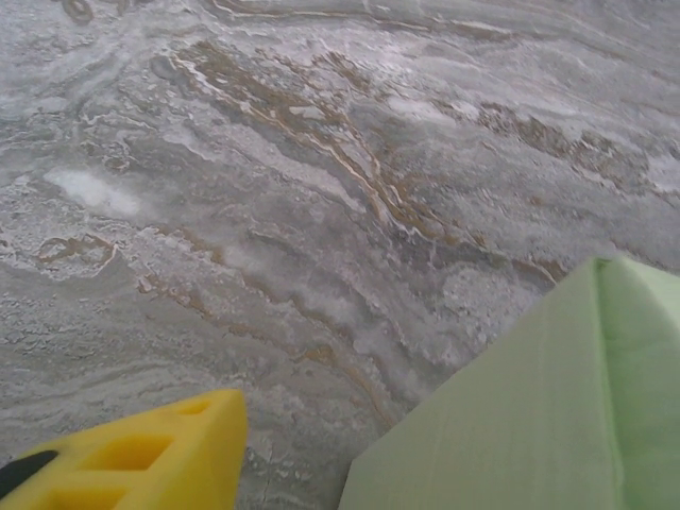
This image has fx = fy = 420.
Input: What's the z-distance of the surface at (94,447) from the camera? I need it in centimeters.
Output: Approx. 6.5 cm
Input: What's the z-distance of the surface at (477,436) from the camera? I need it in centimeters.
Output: Approx. 6.7 cm
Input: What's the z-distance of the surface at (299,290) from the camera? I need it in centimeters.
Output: Approx. 15.2 cm
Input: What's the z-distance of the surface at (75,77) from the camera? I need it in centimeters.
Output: Approx. 16.9 cm
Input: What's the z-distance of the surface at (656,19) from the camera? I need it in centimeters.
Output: Approx. 38.2 cm
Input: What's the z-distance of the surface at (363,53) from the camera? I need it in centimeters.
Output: Approx. 23.0 cm
